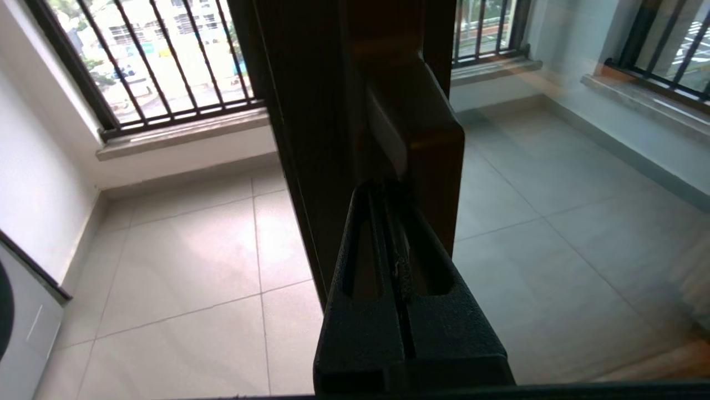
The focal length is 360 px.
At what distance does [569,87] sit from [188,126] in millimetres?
2002

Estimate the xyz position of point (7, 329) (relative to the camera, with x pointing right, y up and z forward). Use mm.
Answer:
(-1017, -368, 1015)

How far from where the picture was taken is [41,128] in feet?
4.774

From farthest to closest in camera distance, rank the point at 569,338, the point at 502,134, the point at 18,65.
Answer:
the point at 502,134 > the point at 18,65 > the point at 569,338

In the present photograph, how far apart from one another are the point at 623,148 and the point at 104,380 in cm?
234.5

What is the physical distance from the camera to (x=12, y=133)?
1299mm

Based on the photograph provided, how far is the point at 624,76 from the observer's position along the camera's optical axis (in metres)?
1.657

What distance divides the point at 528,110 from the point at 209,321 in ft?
6.456

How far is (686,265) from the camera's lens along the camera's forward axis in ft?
4.076

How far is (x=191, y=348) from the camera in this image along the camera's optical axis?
3.876 ft

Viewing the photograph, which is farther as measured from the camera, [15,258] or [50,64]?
[50,64]

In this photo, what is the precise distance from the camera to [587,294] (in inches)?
46.68

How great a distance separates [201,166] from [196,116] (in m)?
0.258

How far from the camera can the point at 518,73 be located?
193.2 centimetres

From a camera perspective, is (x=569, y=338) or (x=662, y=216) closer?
(x=569, y=338)

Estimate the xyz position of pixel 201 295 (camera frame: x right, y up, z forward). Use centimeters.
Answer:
(-59.1, -35.4, 133.7)

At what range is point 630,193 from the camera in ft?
4.966

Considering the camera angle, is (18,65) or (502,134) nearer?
(18,65)

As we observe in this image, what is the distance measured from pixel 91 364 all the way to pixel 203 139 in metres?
1.039

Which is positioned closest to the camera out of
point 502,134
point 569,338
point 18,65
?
point 569,338

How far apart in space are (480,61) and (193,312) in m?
1.873

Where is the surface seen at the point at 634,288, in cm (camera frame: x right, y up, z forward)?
(95.2, -29.5, 119.1)

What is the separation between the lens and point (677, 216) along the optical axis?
1402 millimetres
